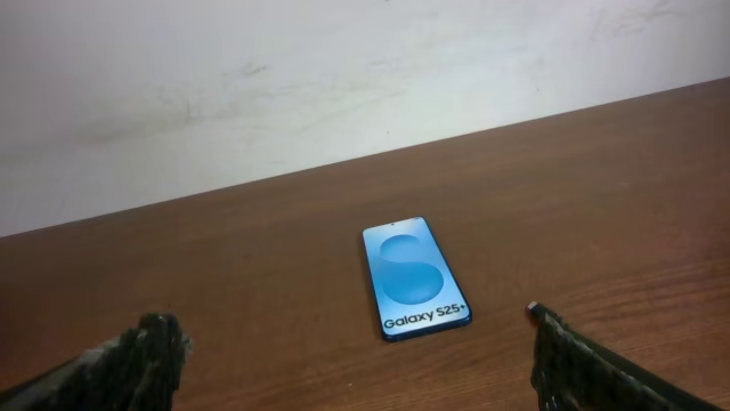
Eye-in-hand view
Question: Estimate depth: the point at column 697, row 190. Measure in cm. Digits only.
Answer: 39.8

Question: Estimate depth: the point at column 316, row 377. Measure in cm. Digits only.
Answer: 28.3

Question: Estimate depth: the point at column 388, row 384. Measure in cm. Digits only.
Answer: 26.7

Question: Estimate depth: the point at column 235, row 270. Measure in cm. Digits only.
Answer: 41.9

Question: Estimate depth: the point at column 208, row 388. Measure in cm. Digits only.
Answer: 28.9

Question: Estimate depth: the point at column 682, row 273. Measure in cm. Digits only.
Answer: 30.6

